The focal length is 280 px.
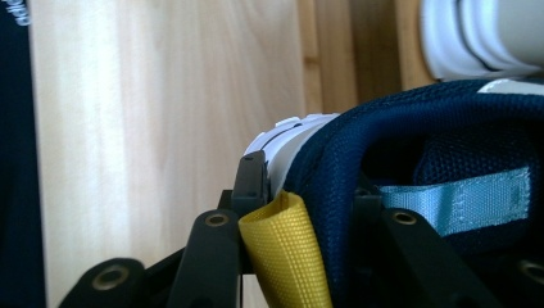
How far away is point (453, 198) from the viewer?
0.09 metres

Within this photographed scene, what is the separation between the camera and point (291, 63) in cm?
37.0

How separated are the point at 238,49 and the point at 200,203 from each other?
198mm

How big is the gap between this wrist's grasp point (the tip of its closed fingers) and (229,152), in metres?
0.24

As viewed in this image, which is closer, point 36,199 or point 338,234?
point 338,234

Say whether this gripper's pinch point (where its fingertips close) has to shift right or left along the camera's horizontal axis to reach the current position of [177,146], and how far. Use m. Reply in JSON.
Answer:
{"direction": "left", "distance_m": 0.121}

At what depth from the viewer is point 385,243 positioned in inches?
2.65

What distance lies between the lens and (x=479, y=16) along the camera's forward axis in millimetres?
161

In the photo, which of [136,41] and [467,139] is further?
[136,41]

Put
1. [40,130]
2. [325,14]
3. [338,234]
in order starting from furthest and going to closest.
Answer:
[325,14] > [40,130] > [338,234]

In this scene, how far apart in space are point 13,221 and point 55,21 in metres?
0.22

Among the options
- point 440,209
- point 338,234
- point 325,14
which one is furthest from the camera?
point 325,14

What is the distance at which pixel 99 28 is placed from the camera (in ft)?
1.03

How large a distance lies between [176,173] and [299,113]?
0.17 metres

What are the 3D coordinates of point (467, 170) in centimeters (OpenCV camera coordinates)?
(6.7, 0.6, 9.5)

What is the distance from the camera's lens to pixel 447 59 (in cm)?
17.8

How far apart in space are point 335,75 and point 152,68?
0.24m

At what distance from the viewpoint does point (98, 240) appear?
12.17 inches

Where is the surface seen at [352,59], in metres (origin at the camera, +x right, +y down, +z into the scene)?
(0.114, -0.133, 0.393)

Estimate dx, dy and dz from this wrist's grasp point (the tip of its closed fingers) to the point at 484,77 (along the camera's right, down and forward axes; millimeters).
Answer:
(127, -55, 64)

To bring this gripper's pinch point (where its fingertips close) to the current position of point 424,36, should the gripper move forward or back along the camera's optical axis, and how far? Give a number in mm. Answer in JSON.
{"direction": "forward", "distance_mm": 71}

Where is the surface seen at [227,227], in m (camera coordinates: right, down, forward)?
(-0.011, 0.019, 0.071)

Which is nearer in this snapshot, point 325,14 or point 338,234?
point 338,234

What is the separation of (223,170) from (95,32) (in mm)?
213

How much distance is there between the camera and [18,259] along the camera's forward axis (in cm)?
29.3

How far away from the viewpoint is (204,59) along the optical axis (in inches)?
13.47
